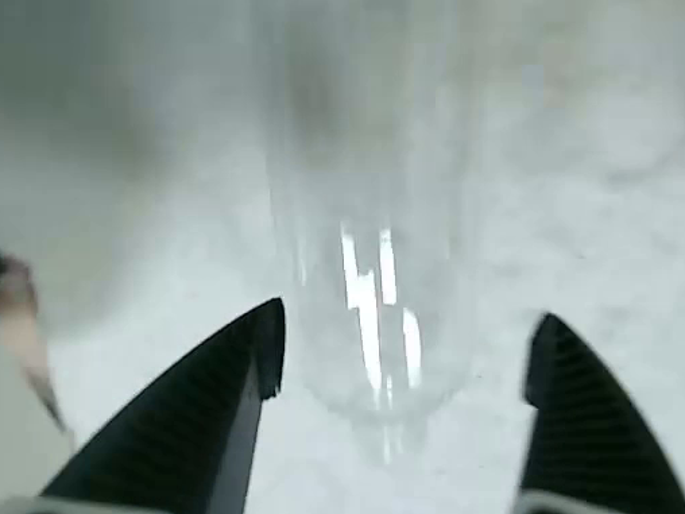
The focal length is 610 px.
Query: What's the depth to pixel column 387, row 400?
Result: 0.191 m.
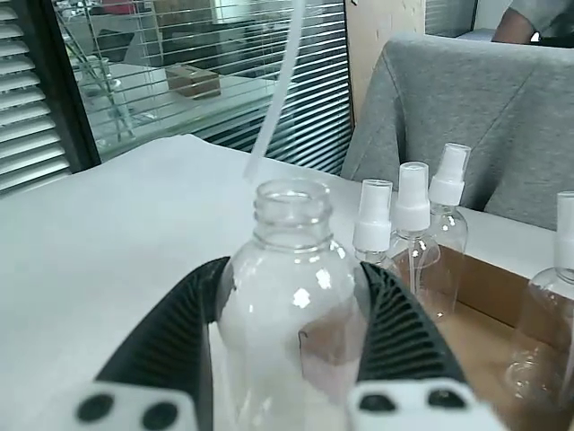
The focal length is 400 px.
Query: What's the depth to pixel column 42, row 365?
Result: 0.348 m.
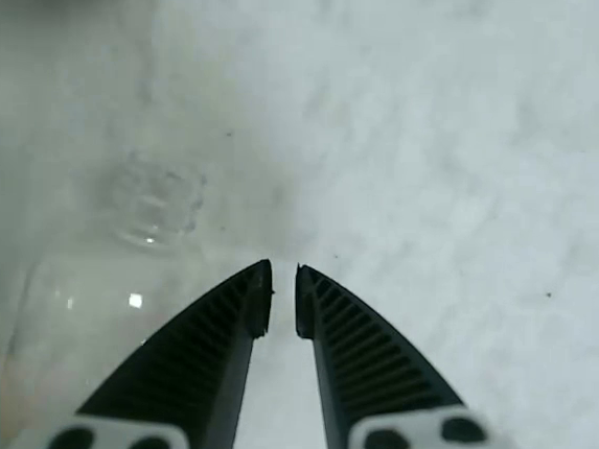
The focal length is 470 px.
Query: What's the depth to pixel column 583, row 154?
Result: 0.146 m.
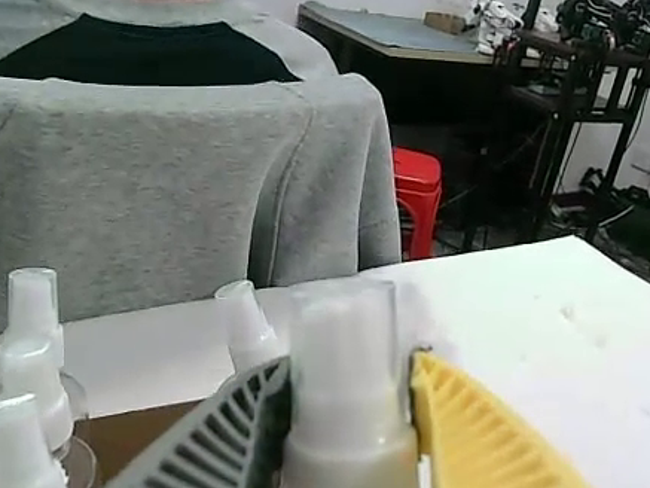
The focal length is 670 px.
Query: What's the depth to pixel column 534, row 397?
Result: 0.516 m.
